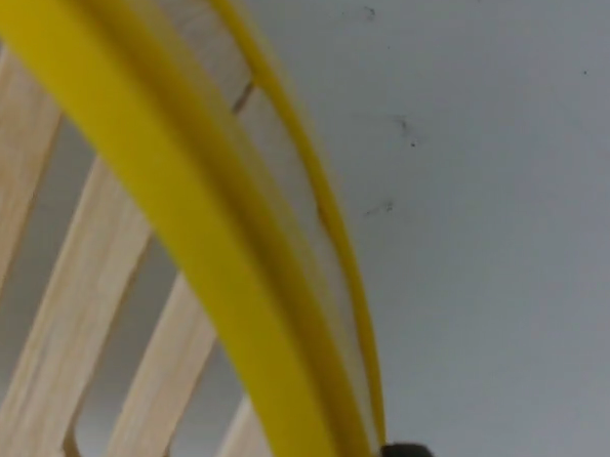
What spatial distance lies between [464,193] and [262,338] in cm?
17.7

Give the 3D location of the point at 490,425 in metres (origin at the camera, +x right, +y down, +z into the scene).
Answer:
(0.051, 0.055, 0.253)

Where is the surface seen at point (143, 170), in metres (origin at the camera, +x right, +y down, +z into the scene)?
(-0.012, -0.004, 0.069)

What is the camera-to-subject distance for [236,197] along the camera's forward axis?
72mm

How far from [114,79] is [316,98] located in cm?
17.9

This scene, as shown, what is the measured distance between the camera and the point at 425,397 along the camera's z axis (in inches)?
9.97

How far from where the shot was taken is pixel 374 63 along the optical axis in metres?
0.242

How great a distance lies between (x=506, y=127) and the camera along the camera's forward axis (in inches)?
9.53

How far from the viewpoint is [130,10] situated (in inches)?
2.69

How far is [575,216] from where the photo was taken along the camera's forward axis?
244 mm

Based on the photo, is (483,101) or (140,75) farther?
(483,101)

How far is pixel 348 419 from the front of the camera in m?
0.079

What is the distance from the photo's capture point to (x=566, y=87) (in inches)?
9.44

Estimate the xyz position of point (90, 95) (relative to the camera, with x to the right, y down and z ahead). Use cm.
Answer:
(-1.5, -0.9, 6.7)

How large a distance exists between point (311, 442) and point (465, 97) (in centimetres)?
17.7

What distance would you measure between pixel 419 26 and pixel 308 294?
0.175 meters

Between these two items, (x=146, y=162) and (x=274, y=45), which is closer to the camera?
(x=146, y=162)

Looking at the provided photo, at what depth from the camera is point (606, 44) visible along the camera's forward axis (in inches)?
9.36

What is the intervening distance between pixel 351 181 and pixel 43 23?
18.4 cm

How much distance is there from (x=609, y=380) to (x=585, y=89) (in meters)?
0.078

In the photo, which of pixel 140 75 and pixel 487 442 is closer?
pixel 140 75
